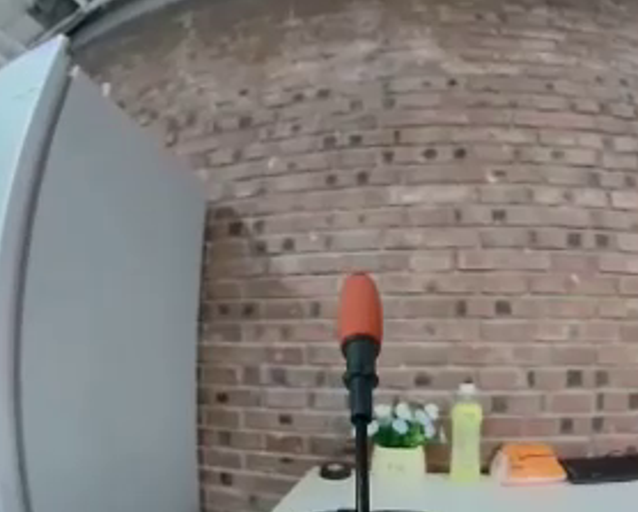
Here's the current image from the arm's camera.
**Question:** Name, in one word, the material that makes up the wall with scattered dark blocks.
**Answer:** Brick

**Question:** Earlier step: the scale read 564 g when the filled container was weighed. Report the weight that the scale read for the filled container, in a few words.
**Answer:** It read 564 g.

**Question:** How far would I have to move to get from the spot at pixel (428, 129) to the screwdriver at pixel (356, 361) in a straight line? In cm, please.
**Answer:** 94.0 cm

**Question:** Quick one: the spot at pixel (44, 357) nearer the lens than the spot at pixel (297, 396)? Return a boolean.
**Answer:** true

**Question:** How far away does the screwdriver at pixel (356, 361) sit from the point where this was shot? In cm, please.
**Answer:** 11.6 cm

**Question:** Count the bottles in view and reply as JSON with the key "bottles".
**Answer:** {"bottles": 1}

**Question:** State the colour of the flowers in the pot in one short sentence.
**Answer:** The flowers are white.

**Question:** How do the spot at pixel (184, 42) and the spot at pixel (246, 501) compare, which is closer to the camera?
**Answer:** the spot at pixel (246, 501)

